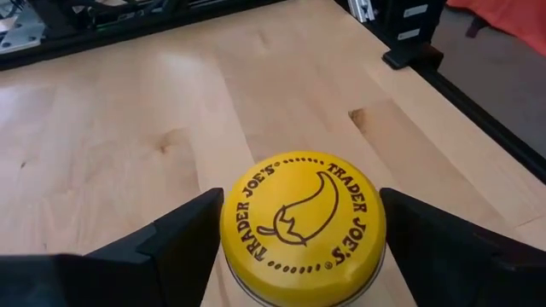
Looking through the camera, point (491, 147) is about 208 millimetres away.
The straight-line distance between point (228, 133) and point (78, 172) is 133 millimetres.
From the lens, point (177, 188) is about 217 millimetres away.
